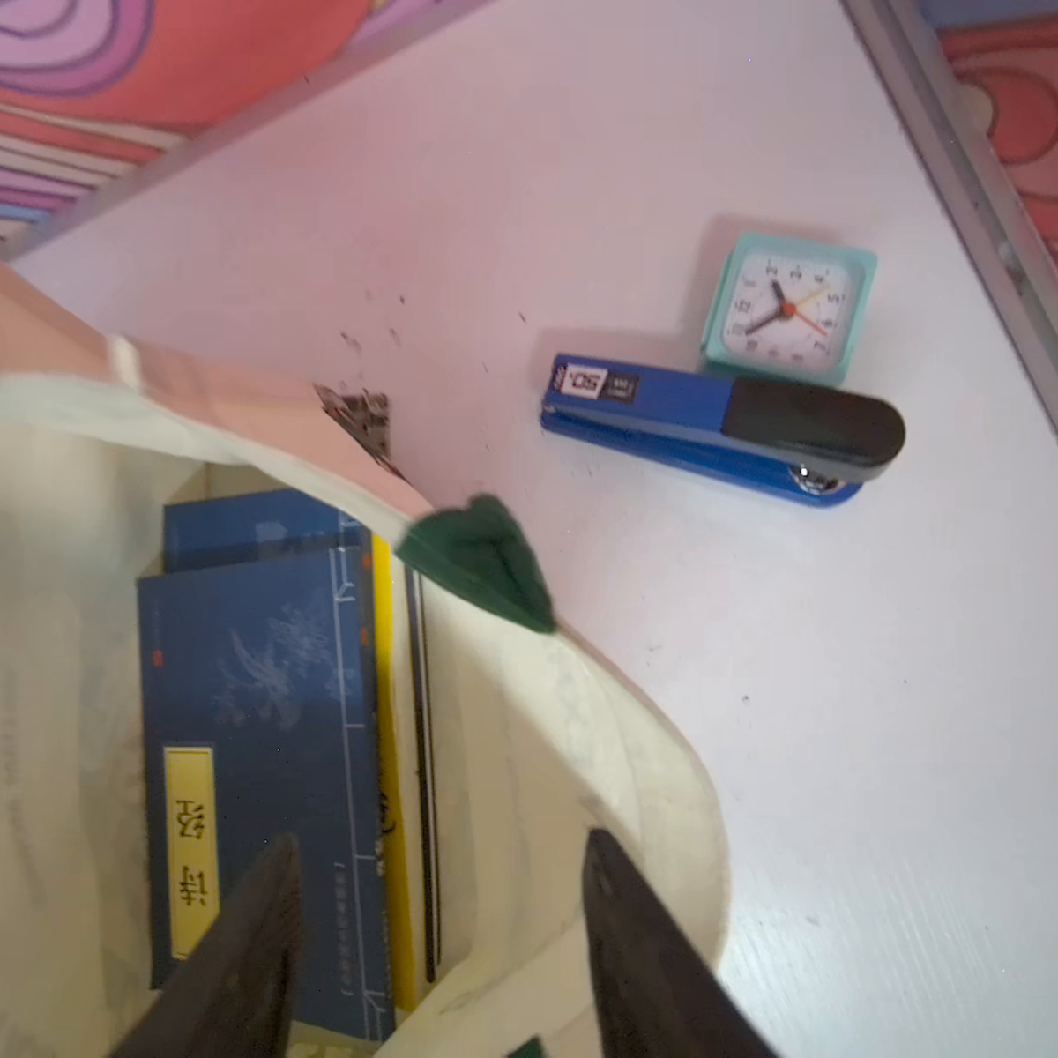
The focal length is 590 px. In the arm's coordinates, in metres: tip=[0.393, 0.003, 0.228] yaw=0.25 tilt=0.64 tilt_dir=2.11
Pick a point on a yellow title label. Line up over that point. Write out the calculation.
Yellow title label: at (189, 762)
Going straight down, the gripper lands at: (541, 700)
Offset right in the picture: about -0.149 m
Offset up in the picture: about -0.022 m
Picture right, in the arm's axes = (cos(yaw), sin(yaw)) = (cos(0.25), sin(0.25)) = (0.969, 0.247)
Picture up, in the arm's axes = (-sin(yaw), cos(yaw)) = (-0.247, 0.969)
Move = offset right * picture right + offset up * picture up = -0.149 * (0.969, 0.247) + (-0.022) * (-0.247, 0.969) = (-0.139, -0.058) m
Target = tip + move = (0.393, 0.003) + (-0.139, -0.058) = (0.254, -0.055) m
Distance to move = sqrt((-0.139)^2 + (-0.058)^2) = 0.151 m
Lined up to begin with (within 0.02 m)? 0.151 >= 0.02, so no
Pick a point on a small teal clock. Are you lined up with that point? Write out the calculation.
Small teal clock: at (784, 324)
Going straight down, the gripper lands at: (541, 700)
Offset right in the picture: about 0.118 m
Offset up in the picture: about 0.168 m
Picture right, in the arm's axes = (cos(yaw), sin(yaw)) = (cos(0.25), sin(0.25)) = (0.969, 0.247)
Picture up, in the arm's axes = (-sin(yaw), cos(yaw)) = (-0.247, 0.969)
Move = offset right * picture right + offset up * picture up = 0.118 * (0.969, 0.247) + 0.168 * (-0.247, 0.969) = (0.073, 0.192) m
Target = tip + move = (0.393, 0.003) + (0.073, 0.192) = (0.466, 0.195) m
Distance to move = sqrt(0.073^2 + 0.192^2) = 0.205 m
Lined up (within 0.02 m)? 0.205 >= 0.02, so no
